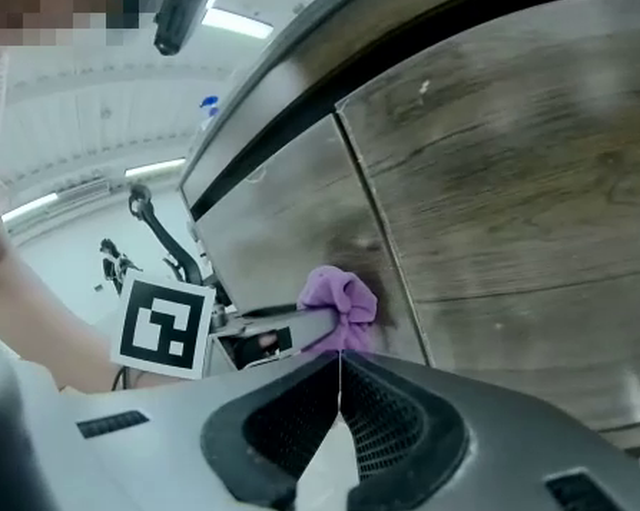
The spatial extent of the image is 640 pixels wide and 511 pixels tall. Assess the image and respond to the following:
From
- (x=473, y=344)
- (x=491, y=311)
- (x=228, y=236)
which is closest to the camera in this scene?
(x=491, y=311)

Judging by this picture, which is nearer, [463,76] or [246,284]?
[463,76]

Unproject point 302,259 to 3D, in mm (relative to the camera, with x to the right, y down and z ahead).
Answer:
(-21, 5, 267)

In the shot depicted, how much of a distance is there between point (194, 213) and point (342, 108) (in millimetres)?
368

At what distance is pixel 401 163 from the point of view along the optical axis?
0.154m

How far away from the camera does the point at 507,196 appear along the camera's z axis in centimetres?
11.6

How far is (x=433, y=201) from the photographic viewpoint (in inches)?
5.97

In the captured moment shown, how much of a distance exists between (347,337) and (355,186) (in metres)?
0.153

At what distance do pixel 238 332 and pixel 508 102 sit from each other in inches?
9.89

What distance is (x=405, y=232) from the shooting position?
176 millimetres

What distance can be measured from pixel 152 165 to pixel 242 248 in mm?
4329

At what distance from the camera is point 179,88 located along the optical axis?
2168 millimetres

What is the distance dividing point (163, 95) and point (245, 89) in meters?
3.391

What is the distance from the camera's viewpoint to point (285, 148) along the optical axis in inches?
8.34

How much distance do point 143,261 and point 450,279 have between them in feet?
16.623

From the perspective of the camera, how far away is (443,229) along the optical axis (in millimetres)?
156

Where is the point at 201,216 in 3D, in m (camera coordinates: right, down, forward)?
(-0.231, -0.073, 0.393)

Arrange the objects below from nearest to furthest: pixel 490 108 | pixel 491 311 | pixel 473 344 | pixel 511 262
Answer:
pixel 490 108
pixel 511 262
pixel 491 311
pixel 473 344

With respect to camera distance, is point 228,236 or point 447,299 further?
point 228,236

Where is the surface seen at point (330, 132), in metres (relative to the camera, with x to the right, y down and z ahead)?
(0.008, -0.110, 0.176)

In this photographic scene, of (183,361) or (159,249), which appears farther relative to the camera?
(159,249)

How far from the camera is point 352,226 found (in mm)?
206

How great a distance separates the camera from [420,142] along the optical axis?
0.138m
